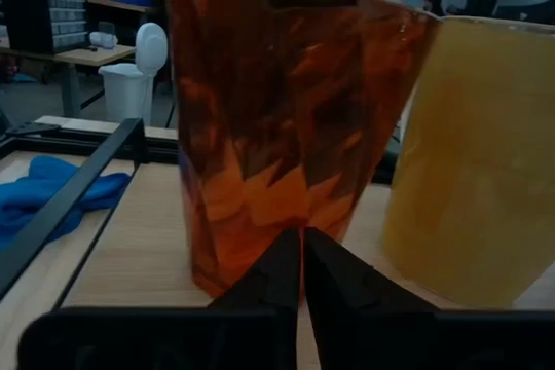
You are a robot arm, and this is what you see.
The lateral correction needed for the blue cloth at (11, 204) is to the left.
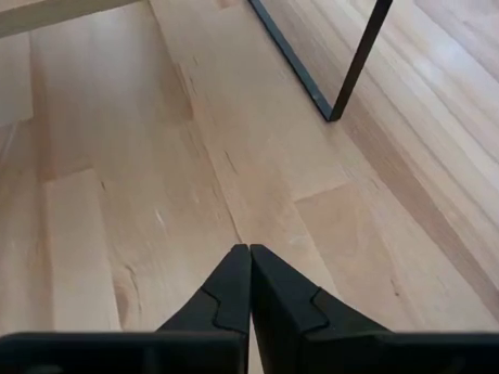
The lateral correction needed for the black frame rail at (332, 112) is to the right.
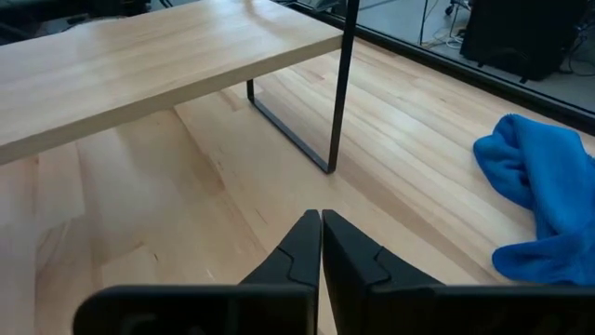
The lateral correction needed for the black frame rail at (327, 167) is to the right.
